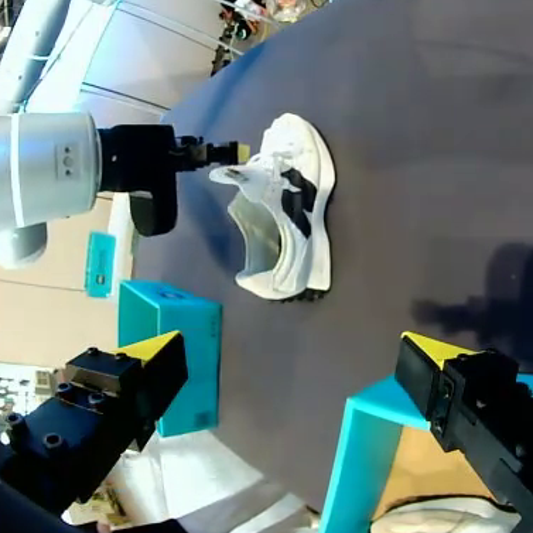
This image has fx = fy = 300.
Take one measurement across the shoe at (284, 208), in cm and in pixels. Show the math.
Physical size ≈ 13.9 cm
Edges: (234, 221), (329, 197)
Size in the image = √((329 - 234)² + (221 - 197)²) = 98 px
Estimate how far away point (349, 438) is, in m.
0.204
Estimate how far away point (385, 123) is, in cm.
38.6
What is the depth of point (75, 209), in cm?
20.8
